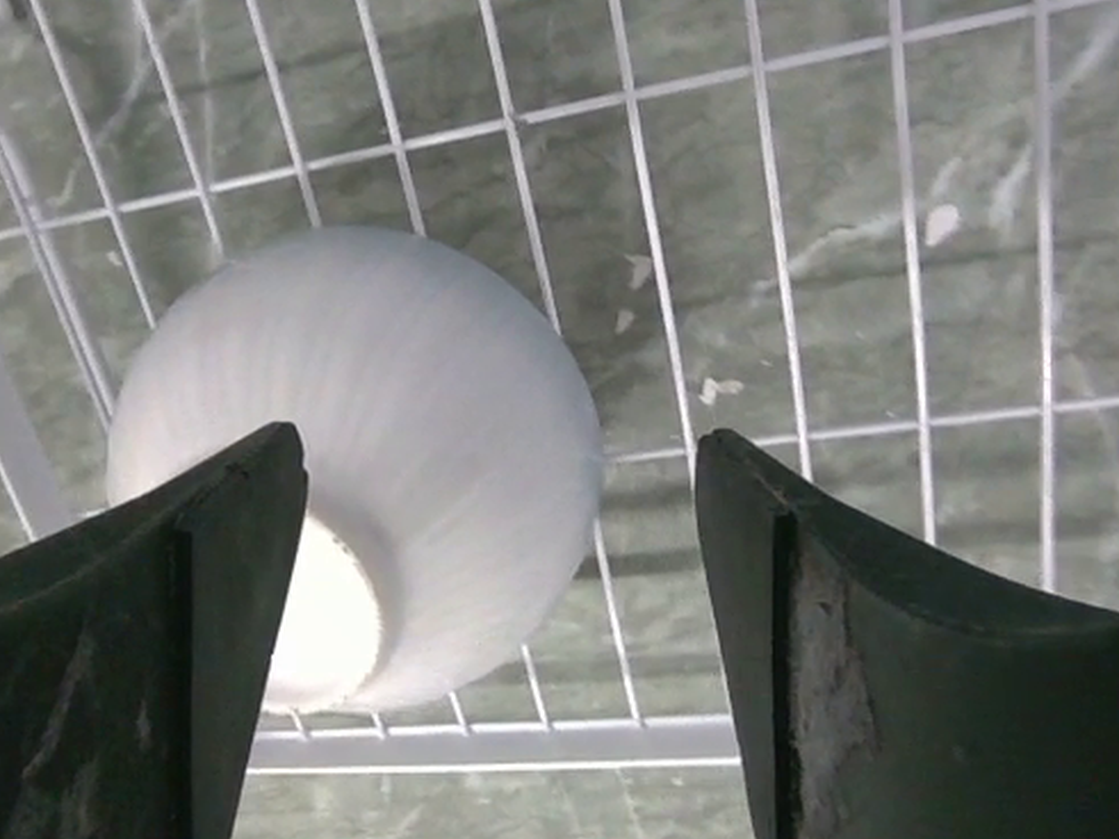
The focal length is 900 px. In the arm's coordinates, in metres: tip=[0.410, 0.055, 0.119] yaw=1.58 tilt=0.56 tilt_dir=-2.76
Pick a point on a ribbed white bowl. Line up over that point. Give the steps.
Ribbed white bowl: pixel (436, 400)
Going straight down, the gripper lands at: (610, 261)
Gap right in the image: about -0.020 m
Gap up in the image: about -0.004 m
Image right, in the arm's axes = (cos(yaw), sin(yaw)) = (cos(1.58), sin(1.58)) = (-0.009, 1.000)
Image up, in the arm's axes = (-sin(yaw), cos(yaw)) = (-1.000, -0.009)
Move = gap right * image right + gap up * image up = -0.020 * (-0.009, 1.000) + (-0.004) * (-1.000, -0.009) = (0.004, -0.020) m
New position = tip + move = (0.410, 0.055) + (0.004, -0.020) = (0.414, 0.035) m
Length of the move = sqrt(0.004^2 + (-0.020)^2) = 0.02040 m
Lined up already (within 0.02 m)? 0.02040 >= 0.02, so no
